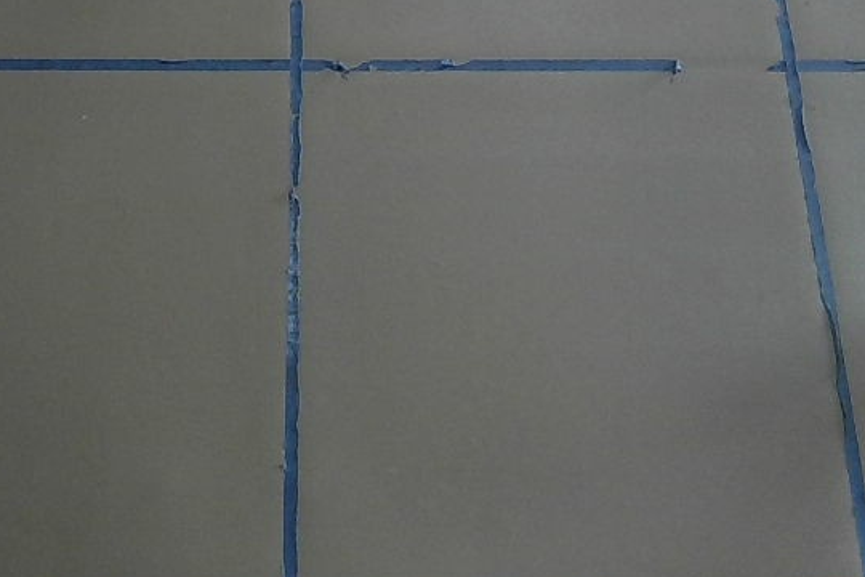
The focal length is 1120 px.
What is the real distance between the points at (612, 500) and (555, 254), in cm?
18.3
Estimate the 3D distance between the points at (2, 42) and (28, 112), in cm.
6.4
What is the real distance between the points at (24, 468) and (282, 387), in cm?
19.0
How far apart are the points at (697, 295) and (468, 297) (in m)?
0.170
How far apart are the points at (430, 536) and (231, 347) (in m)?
0.193
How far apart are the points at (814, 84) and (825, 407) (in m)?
0.261
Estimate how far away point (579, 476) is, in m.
0.788
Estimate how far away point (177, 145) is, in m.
0.873
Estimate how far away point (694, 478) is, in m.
0.788
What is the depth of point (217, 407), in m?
0.800
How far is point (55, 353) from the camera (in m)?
0.815
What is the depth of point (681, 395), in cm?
80.7
